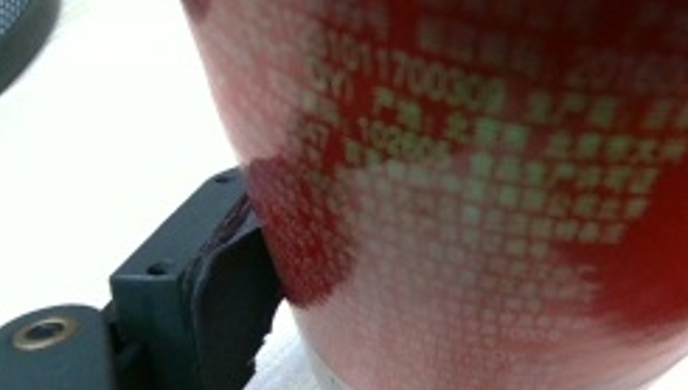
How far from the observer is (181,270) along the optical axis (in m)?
0.074

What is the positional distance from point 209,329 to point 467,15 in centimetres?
5.6

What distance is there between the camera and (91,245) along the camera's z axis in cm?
21.7

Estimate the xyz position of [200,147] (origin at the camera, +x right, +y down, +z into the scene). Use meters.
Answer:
(-0.052, -0.018, 0.238)

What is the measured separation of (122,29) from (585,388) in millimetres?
265

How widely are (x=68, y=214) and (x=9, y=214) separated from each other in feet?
0.063

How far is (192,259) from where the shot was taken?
0.250 ft

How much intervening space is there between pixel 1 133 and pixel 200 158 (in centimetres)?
7.6

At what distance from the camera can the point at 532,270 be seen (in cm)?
4.9

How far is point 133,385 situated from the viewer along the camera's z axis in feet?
0.238

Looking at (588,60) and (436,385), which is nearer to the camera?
(588,60)

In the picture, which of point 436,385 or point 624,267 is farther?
point 436,385

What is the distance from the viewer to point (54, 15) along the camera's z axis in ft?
0.940

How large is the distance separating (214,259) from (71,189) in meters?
0.172

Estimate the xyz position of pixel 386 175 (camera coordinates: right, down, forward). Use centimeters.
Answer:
(0.3, -0.1, 4.6)

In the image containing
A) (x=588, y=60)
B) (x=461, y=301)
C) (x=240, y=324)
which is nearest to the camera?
(x=588, y=60)

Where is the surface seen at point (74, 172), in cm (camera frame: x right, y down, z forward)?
(-9.5, -0.8, 23.5)

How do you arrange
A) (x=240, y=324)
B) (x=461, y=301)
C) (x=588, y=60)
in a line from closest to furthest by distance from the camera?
(x=588, y=60) → (x=461, y=301) → (x=240, y=324)

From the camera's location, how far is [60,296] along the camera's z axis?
207 mm

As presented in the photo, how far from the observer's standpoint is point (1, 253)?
217 millimetres

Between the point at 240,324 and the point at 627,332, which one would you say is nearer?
the point at 627,332

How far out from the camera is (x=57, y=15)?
0.288 meters

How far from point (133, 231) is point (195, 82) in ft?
0.232
